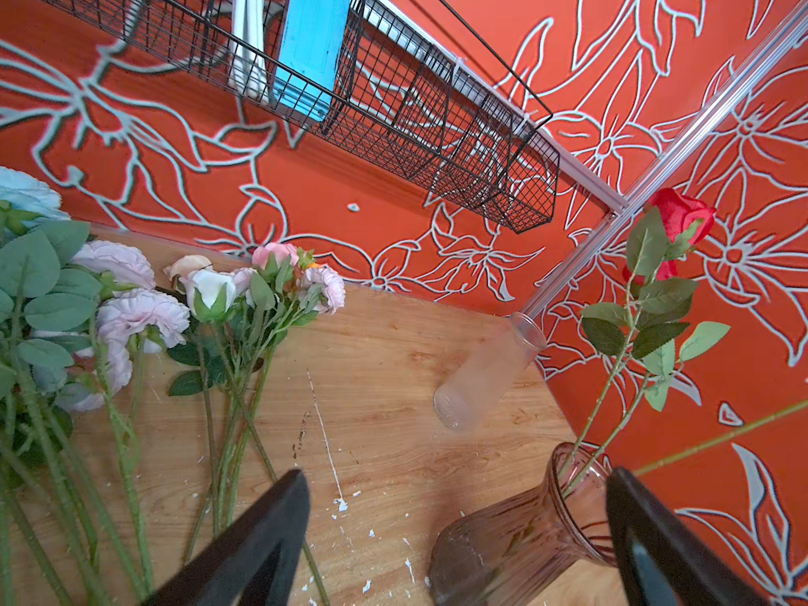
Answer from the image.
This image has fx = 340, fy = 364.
<question>When the red rose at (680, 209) is moved to the vase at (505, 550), does it go right or left in the photo?</question>
<answer>Left</answer>
<question>In the photo, compared with the red rose, is the vase down or up?</question>
<answer>Down</answer>
<question>Tell me: does a rightward step of the gripper take it away from the pink bloom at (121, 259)? Return a boolean.</question>
<answer>True</answer>
<question>Tell me if the vase is up or down from the pink bloom in this photo.</question>
<answer>Down</answer>
